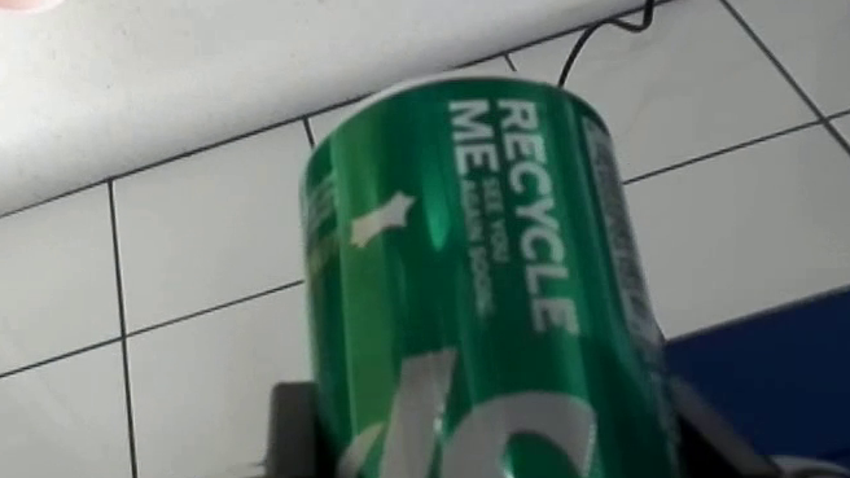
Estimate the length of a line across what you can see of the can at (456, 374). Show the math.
True size ≈ 5.2 cm
Edges: (320, 400), (662, 337)
Size in pixels = sqrt((662 - 320)^2 + (400 - 337)^2) = 348 px
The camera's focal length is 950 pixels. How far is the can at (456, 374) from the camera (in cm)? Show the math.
Distance from the camera = focal length * true size / size in pixels = 950 * 5.2 / 348 = 14.2 cm
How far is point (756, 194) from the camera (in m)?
0.756
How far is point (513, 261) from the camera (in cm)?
13.6
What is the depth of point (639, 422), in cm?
13.0
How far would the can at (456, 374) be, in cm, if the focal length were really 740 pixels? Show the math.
Distance from the camera = focal length * true size / size in pixels = 740 * 5.2 / 348 = 11.1 cm
